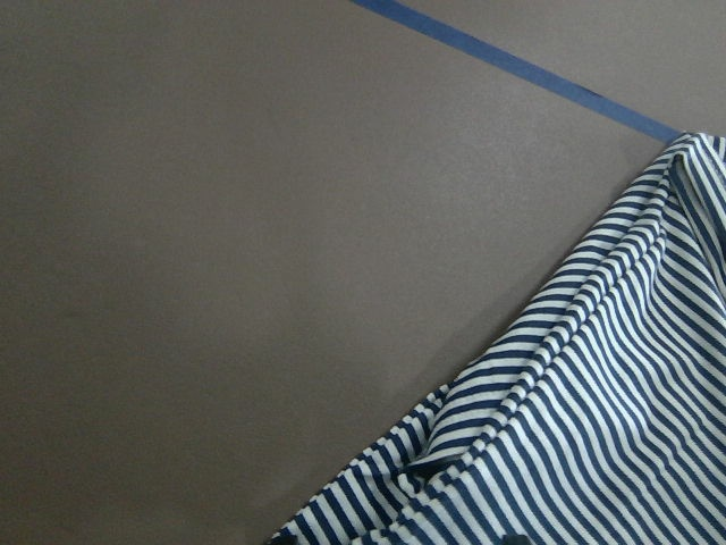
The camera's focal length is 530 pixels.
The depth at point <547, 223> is 23.5 cm.
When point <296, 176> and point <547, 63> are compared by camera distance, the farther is point <547, 63>.
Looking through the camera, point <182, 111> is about 20.4 cm away.
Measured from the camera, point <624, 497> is 20.8 cm away.
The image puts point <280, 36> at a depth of 22.1 cm.
